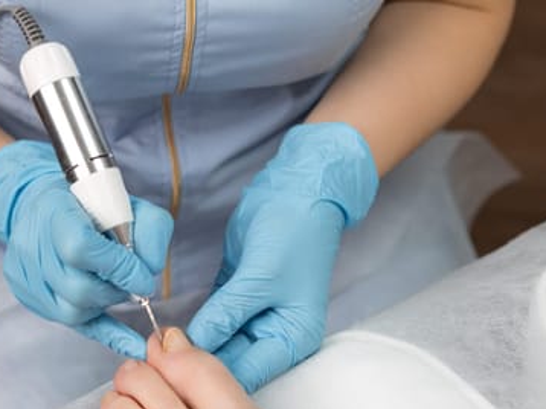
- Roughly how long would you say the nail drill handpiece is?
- 17.9 cm
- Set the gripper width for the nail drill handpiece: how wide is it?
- 2.8 cm
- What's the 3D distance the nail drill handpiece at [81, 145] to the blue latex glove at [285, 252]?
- 16.3 cm
